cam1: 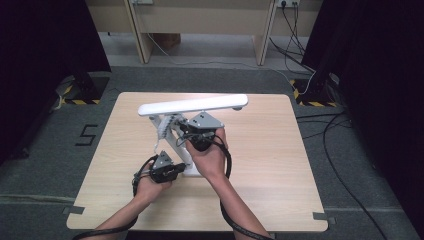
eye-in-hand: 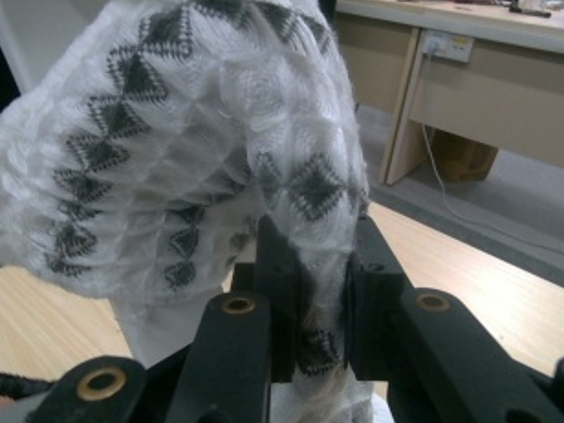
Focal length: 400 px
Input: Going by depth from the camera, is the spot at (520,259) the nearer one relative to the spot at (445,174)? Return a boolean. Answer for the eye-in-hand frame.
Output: true
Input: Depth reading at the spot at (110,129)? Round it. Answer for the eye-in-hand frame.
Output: It's about 3 in away.
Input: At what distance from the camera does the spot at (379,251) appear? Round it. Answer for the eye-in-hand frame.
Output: 3 in from the camera.
